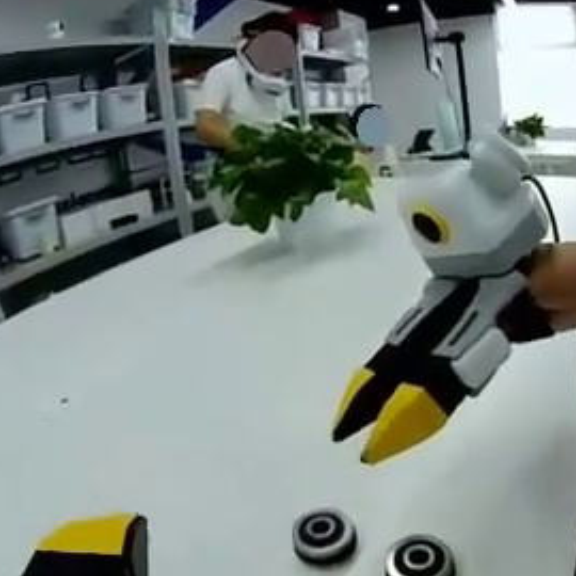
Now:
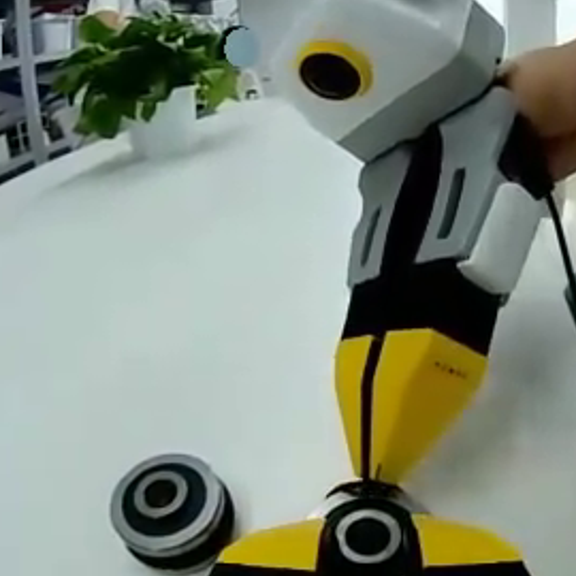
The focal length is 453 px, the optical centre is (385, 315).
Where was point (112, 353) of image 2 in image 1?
[284, 438]
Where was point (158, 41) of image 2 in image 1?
[302, 152]
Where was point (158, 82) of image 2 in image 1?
[304, 188]
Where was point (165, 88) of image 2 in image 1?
[310, 194]
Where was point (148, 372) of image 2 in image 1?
[310, 454]
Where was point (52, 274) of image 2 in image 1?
[228, 364]
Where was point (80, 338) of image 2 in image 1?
[259, 423]
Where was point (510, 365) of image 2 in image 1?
[535, 474]
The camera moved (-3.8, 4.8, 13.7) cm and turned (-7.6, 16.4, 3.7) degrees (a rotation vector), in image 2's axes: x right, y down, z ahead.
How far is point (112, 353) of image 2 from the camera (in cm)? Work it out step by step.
Same point in image 1: (284, 438)
Lens distortion: too large to triangulate
Estimated depth ≈ 22.5 cm
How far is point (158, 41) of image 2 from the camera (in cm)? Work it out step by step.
Same point in image 1: (302, 152)
Lens distortion: too large to triangulate
Estimated depth ≈ 59.9 cm
